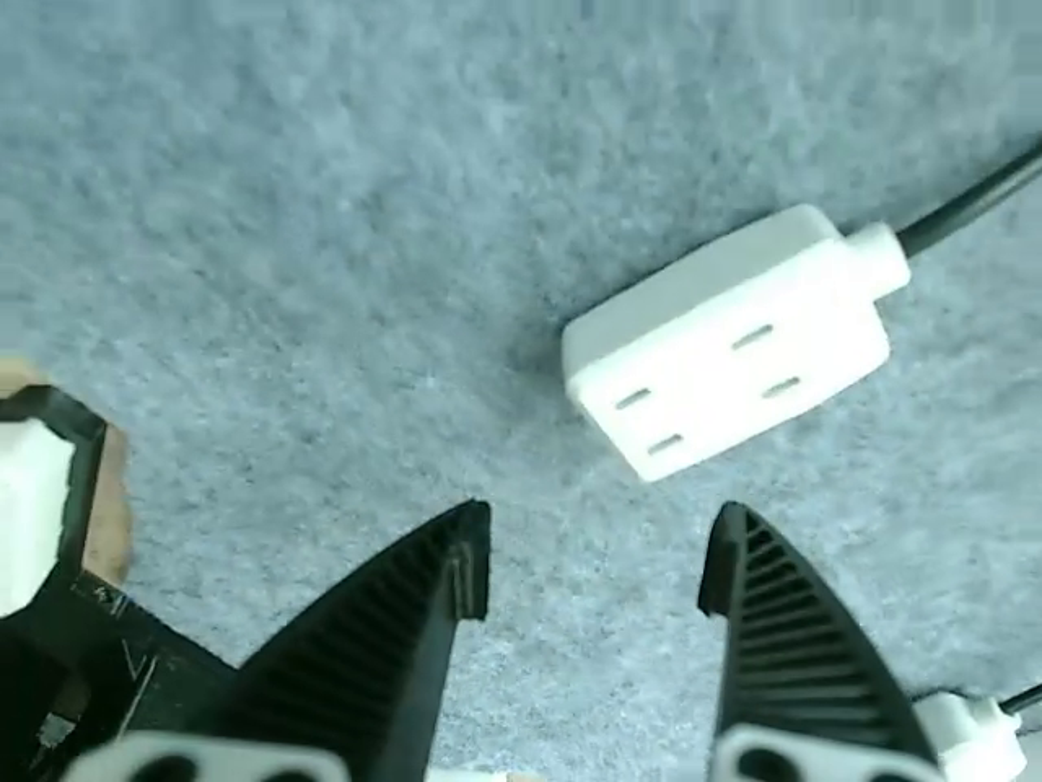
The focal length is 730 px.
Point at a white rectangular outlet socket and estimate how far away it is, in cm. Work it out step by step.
Pixel: (733, 342)
Opposite edges: (585, 413), (904, 254)
Size in the image = sqrt((904 - 585)^2 + (413 - 254)^2) = 356 px
Real size ≈ 5.9 cm
Distance = focal length * real size / size in the image = 730 * 5.9 / 356 = 12.1 cm
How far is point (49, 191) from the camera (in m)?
0.129
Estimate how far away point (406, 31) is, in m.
0.111
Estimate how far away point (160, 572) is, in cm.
19.3
